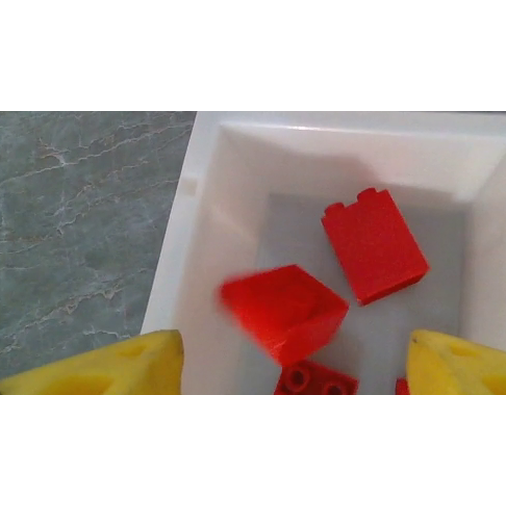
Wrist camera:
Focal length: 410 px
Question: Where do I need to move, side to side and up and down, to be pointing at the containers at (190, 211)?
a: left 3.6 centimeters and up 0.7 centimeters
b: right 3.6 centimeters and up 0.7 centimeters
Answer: a

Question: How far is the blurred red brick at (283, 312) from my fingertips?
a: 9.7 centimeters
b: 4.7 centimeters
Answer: b

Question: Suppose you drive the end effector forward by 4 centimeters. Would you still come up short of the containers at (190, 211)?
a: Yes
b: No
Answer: a

